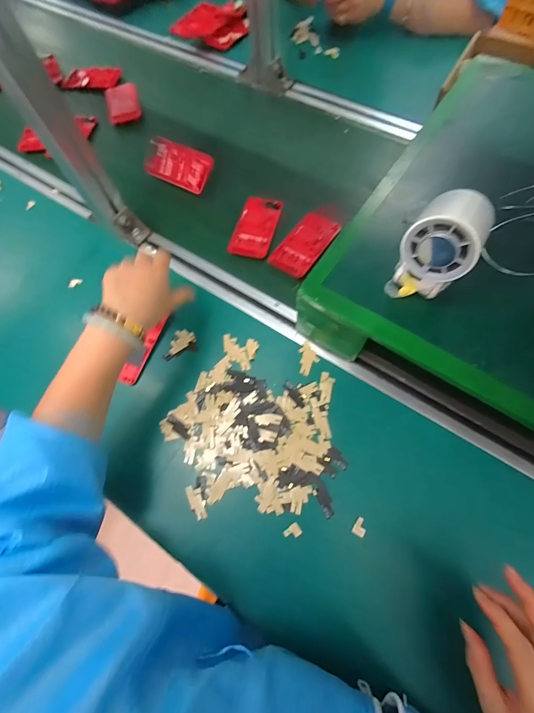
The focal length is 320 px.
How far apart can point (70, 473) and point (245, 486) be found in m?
0.19

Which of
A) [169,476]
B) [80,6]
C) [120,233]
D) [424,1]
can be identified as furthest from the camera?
[80,6]

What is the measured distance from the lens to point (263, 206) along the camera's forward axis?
1.740 feet

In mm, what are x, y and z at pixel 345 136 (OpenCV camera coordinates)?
(149, -418, 607)

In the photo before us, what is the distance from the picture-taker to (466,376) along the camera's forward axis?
0.31 metres

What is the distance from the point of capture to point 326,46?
689mm

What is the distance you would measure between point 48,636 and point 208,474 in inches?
8.58

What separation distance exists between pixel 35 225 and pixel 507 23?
66.96 inches

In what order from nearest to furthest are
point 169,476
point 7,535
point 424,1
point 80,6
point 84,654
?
point 84,654
point 7,535
point 169,476
point 424,1
point 80,6

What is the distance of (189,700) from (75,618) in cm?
8.6

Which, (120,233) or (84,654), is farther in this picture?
(120,233)

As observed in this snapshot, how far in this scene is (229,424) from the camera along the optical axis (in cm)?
41.1

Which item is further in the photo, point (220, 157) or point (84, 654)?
point (220, 157)

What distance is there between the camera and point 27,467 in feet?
0.93

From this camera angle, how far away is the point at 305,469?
15.25 inches

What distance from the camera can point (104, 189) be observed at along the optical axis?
460 millimetres

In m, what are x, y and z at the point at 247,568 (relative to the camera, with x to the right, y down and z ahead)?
(-0.022, 0.236, 0.356)

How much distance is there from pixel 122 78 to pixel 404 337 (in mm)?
802

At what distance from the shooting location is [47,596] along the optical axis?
19.5 centimetres

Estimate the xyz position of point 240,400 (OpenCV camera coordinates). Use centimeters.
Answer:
(-3.5, 5.8, 42.1)

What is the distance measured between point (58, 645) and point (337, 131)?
77.9cm

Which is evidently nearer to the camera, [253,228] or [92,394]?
[92,394]

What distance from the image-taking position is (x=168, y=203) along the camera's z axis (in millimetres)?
657
